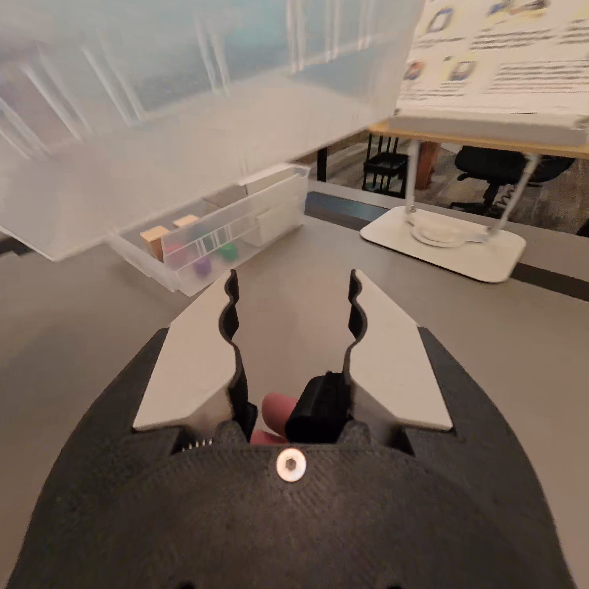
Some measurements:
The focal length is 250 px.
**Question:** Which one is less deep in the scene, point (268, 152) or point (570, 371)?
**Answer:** Point (268, 152)

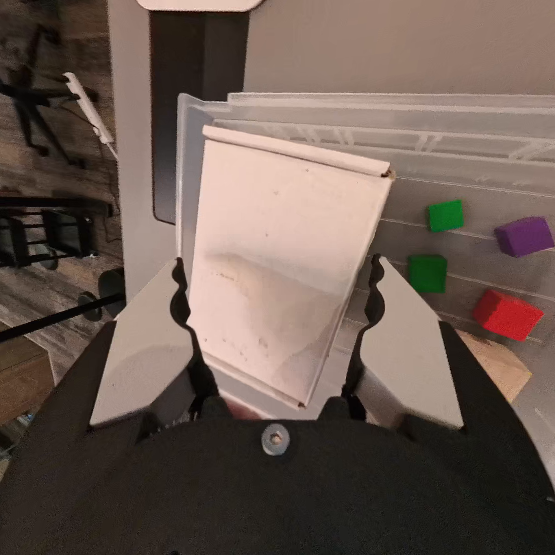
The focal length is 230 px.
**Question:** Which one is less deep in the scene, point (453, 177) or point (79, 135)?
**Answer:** Point (453, 177)

